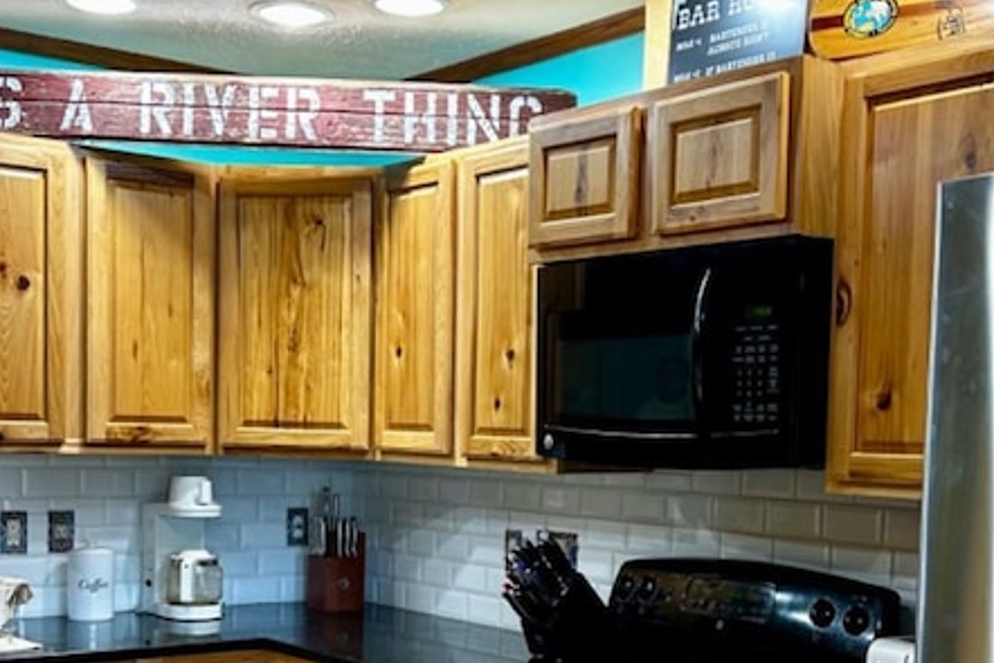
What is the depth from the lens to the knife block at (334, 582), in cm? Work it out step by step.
Edges: (334, 553), (334, 615)
Physical size across the line of sight ≈ 17.8 cm
Size in pixels = 615 − 553 = 62 px
Focal length ≈ 1420 px
Distance from the camera = focal length × physical size / size in pixels = 1420 × 17.8 / 62 = 407.7 cm
